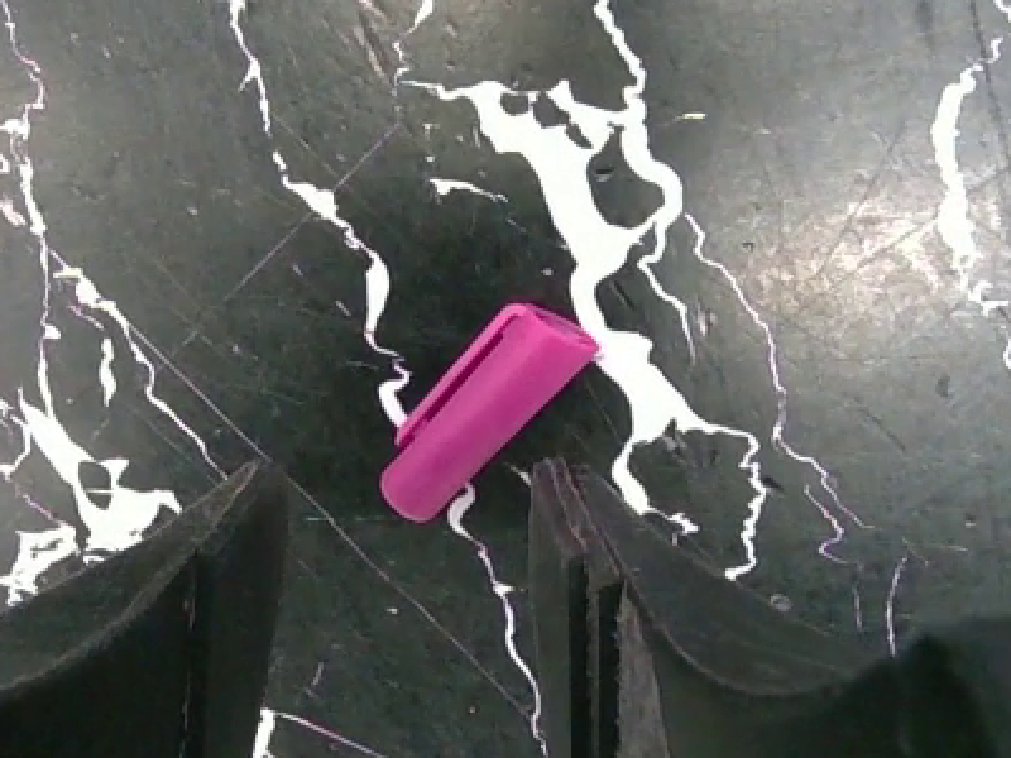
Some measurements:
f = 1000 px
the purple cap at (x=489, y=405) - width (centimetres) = 1.5
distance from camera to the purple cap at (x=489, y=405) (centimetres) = 15.3
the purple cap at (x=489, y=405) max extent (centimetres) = 4.2
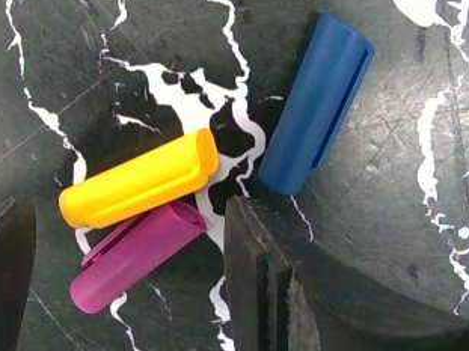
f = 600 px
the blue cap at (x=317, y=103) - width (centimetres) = 1.4
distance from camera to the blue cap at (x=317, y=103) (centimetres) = 13.1
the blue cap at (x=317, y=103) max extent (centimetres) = 4.1
